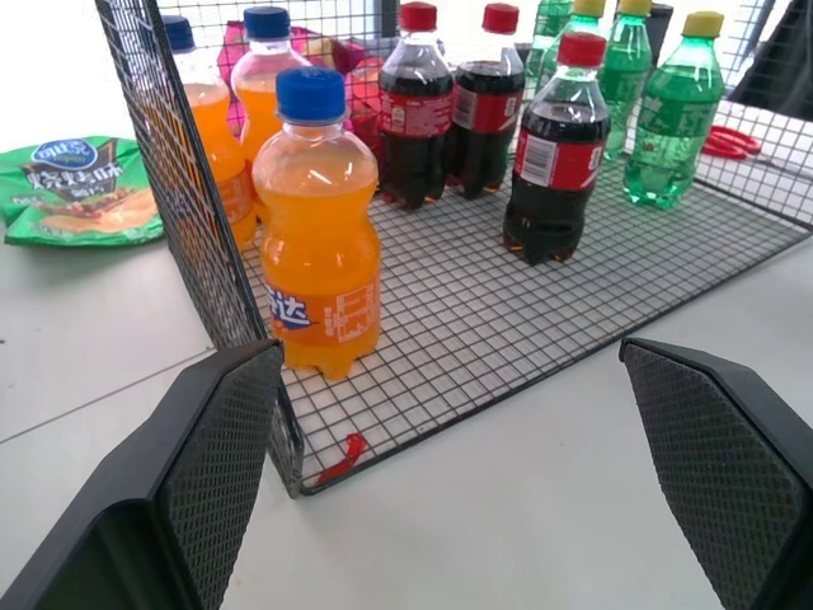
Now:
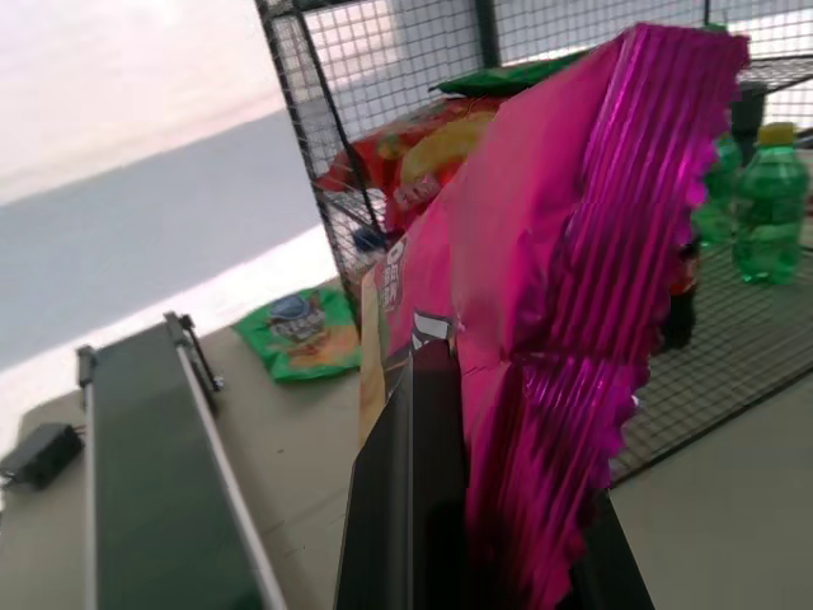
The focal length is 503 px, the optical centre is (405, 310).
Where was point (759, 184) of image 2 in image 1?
[670, 84]
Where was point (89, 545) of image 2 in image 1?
out of view
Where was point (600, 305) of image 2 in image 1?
moved
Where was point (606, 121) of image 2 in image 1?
moved
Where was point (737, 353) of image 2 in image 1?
[620, 273]
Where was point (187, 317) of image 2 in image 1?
out of view
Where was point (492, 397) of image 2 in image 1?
moved
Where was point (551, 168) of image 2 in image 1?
moved
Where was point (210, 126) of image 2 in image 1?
out of view
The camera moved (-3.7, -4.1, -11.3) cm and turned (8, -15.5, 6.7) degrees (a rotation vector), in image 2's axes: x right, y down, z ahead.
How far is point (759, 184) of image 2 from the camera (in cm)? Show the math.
Same point in image 1: (670, 84)
Lens distortion: small
With the camera's turn undone = (670, 84) rotated by (-8, 15.5, -6.7) degrees = (822, 88)
Disparity in y = 88 − 184 = -96 px
Pixels from centre = 88 − 310 = -222 px
Depth = (focal length × move down − pixels from centre × move ahead) ÷ disparity = (503 × (-4.1) − (-222) × (-11.3)) ÷ (-96) = (-2062.3 − 2508.6) ÷ (-96) = -4570.9 ÷ (-96) = 47.6 cm
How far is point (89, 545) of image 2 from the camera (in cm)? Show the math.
Same point in image 1: out of view, so can't triangulate
Estimated depth ≈ 32.4 cm
